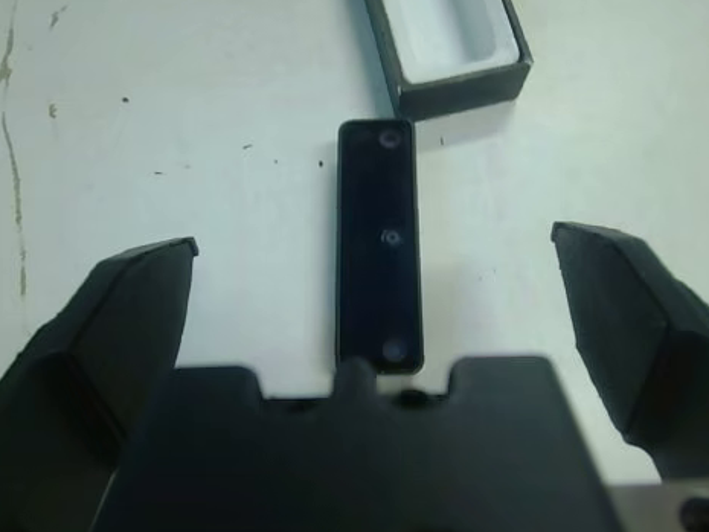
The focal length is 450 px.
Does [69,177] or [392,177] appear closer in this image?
[392,177]

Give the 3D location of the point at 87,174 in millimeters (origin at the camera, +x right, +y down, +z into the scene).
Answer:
(-107, -37, 184)

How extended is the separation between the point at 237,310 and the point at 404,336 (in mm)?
63

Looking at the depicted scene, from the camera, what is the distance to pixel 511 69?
0.157 meters

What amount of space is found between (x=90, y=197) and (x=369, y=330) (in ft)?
0.409

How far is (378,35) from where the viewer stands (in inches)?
6.86

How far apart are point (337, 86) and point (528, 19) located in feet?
0.277

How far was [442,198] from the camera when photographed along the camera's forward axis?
0.550ft

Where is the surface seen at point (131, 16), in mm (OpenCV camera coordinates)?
(-99, -111, 202)

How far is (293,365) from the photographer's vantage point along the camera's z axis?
157mm

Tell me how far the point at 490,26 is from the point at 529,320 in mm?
107

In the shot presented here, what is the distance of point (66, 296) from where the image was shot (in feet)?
0.562

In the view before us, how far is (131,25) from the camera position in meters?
0.201

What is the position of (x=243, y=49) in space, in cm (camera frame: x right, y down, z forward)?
(-4.7, -9.2, 19.2)

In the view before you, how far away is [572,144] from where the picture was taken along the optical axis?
169mm

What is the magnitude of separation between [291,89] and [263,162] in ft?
0.112

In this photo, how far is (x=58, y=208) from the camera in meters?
0.181

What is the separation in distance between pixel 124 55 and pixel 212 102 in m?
0.049

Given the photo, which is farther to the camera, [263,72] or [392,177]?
[263,72]

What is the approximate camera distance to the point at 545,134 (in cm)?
17.1

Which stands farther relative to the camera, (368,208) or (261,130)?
(261,130)
